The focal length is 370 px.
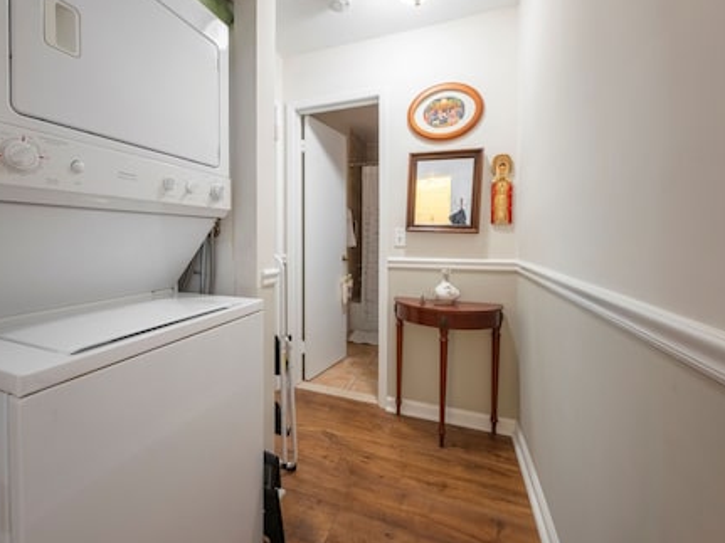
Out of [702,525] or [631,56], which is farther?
[631,56]

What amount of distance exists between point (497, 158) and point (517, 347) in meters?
1.07

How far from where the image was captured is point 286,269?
2571 mm

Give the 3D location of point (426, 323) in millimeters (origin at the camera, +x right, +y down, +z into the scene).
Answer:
(330, 286, 2088)

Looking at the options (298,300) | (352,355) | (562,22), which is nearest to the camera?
(562,22)

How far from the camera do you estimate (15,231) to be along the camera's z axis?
0.74 m

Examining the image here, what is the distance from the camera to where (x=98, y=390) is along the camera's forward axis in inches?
25.7

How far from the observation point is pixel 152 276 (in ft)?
3.91

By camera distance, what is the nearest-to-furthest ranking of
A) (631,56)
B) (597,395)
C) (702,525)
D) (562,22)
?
1. (702,525)
2. (631,56)
3. (597,395)
4. (562,22)

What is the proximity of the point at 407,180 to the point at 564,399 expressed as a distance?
58.8 inches

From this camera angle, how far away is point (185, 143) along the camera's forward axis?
1.09m

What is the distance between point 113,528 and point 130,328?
15.7 inches

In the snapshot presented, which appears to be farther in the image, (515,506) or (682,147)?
(515,506)

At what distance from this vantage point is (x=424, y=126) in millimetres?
2285

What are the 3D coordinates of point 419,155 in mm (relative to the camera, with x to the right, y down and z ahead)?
(326, -710, 2310)

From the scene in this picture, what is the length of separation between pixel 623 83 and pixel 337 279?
252cm

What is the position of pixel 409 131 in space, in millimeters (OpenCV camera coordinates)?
(267, -861, 2323)

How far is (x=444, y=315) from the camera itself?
204 centimetres

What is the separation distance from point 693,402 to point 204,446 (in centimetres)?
100

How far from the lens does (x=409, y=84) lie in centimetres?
232

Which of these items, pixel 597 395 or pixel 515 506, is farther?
pixel 515 506

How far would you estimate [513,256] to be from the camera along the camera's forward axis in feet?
7.34

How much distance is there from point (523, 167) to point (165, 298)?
5.98ft
